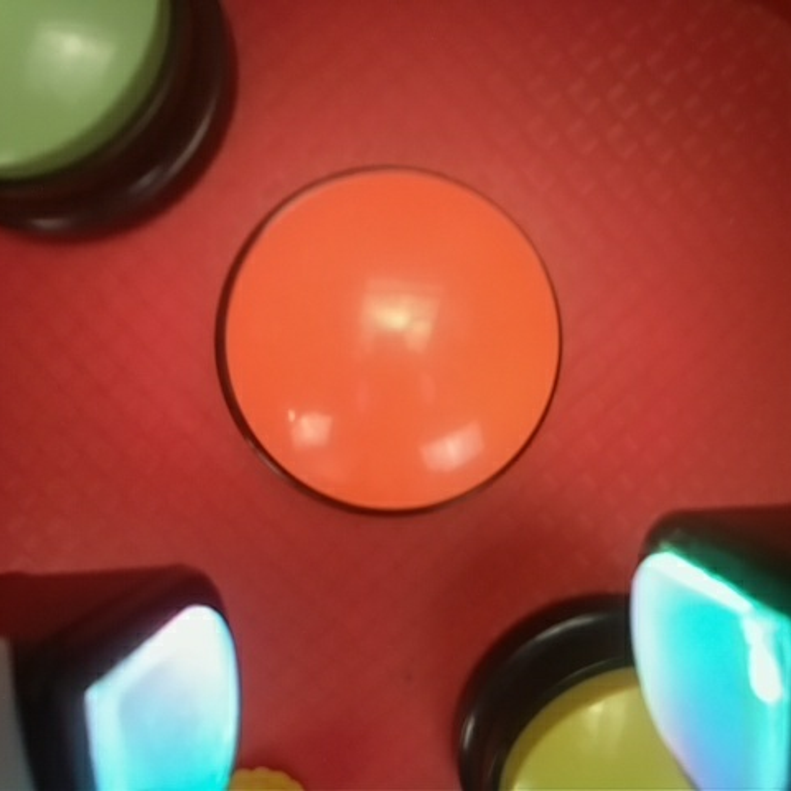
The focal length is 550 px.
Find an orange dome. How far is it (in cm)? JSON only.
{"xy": [393, 338], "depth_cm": 11.8}
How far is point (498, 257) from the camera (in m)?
0.120
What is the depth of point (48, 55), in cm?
10.5
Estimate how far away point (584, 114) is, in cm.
15.3
